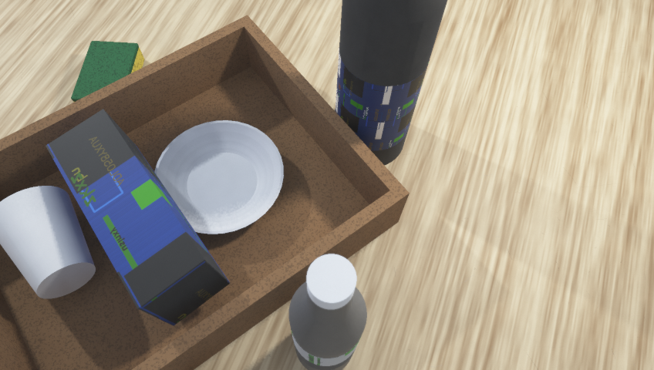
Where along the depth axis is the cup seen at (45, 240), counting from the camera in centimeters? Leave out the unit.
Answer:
46.9
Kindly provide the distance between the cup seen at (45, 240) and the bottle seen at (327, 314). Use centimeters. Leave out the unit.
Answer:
30.7
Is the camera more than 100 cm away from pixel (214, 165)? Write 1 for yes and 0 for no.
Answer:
0
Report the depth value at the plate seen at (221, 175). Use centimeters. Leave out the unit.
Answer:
57.9
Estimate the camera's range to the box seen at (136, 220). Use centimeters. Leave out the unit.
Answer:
44.6
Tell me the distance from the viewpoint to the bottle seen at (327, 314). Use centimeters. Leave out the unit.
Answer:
31.8
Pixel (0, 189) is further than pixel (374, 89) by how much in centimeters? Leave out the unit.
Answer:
8.4
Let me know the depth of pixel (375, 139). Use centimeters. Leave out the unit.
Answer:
54.0
